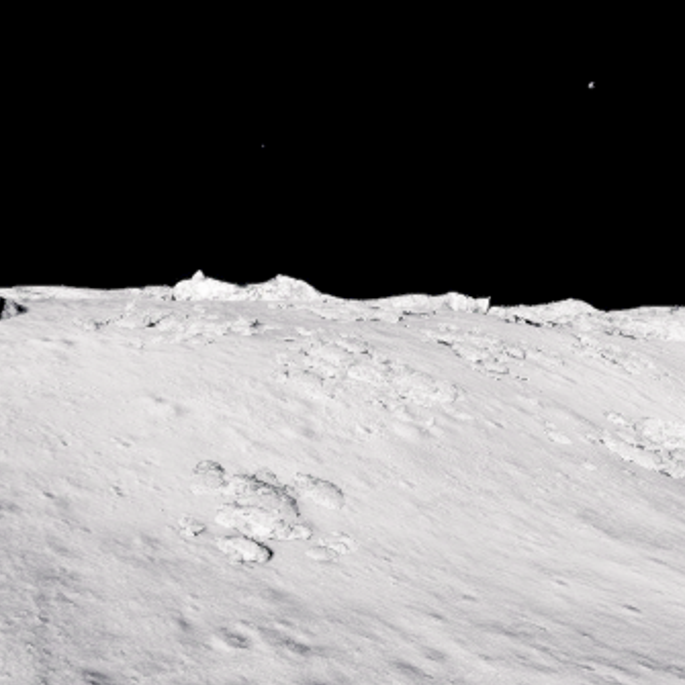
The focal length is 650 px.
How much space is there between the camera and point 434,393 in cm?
2799

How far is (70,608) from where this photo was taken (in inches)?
464

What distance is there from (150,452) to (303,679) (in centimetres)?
1022

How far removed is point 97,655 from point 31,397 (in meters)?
13.9

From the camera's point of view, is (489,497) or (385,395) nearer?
(489,497)

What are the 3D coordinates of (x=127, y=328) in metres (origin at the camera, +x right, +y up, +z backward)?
(-10.83, 0.63, -31.62)

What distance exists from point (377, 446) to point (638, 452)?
11.2 meters

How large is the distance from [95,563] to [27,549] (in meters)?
1.54

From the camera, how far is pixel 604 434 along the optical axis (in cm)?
2904

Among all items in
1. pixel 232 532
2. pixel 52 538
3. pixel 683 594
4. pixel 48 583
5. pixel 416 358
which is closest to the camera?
pixel 48 583

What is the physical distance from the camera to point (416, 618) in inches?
558

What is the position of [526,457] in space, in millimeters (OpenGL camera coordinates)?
(6548, -4272, -24860)

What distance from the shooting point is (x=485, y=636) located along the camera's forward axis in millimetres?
14047

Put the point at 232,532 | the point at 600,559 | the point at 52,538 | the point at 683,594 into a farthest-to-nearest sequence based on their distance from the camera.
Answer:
1. the point at 600,559
2. the point at 683,594
3. the point at 232,532
4. the point at 52,538

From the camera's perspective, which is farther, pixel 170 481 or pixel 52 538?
pixel 170 481

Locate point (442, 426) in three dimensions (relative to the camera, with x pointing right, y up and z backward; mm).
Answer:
(3715, -3332, -25953)

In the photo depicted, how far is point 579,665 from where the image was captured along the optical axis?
13.7 metres

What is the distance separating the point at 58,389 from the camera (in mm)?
23255

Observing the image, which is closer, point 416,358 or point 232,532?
point 232,532

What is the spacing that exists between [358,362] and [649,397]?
18.2m

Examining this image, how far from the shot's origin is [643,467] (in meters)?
27.0

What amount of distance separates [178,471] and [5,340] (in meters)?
14.5

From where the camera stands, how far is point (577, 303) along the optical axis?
59.7 meters
